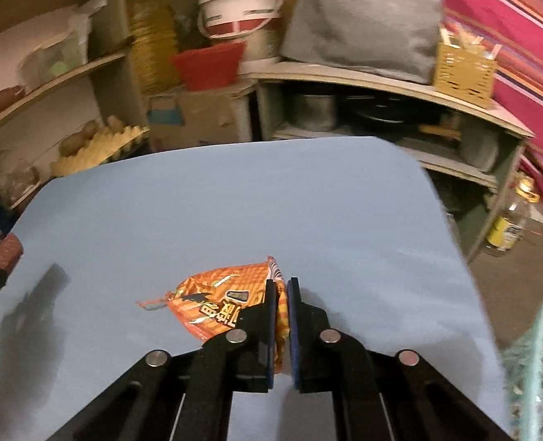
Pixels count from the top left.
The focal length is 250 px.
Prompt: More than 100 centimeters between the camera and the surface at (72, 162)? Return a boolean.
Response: False

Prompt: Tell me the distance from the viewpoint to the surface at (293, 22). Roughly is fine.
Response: 65 centimeters

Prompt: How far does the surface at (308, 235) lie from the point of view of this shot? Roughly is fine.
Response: 24 centimeters

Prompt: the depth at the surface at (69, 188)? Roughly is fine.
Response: 37 centimeters

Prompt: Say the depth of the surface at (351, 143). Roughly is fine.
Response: 37 centimeters

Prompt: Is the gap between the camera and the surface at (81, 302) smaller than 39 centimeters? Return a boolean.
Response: True

